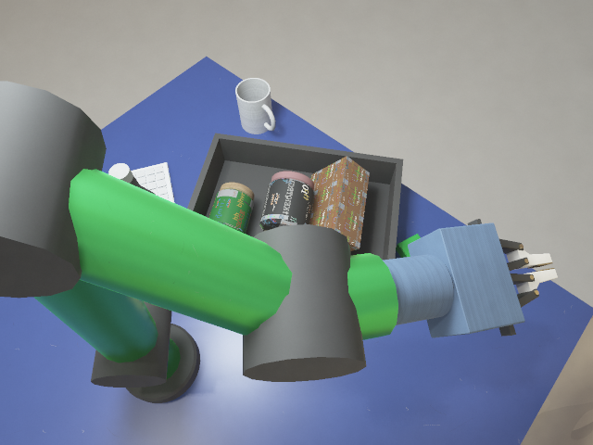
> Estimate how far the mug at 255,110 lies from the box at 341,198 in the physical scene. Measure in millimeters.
301 mm
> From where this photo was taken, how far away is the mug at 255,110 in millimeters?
894 mm
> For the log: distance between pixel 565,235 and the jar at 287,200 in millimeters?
1266 mm
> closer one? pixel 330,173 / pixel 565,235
Pixel 330,173
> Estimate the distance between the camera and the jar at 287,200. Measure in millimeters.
718 mm
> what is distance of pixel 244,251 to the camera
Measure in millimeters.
300 mm
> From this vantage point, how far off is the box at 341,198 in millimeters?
734 mm
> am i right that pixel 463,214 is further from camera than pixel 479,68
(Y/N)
N
